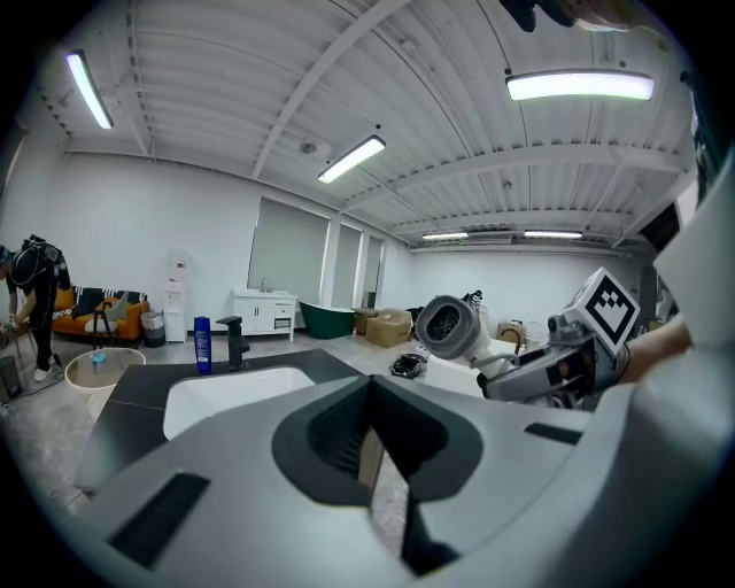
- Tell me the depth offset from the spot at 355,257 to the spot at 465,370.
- Looks like -3.12 m.
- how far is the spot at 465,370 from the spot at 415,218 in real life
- They're about 3.73 m apart.
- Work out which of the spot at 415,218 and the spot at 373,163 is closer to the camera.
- The closer one is the spot at 373,163.
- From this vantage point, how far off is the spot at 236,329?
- Depth: 0.48 m.
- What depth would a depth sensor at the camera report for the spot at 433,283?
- 5.20 m.
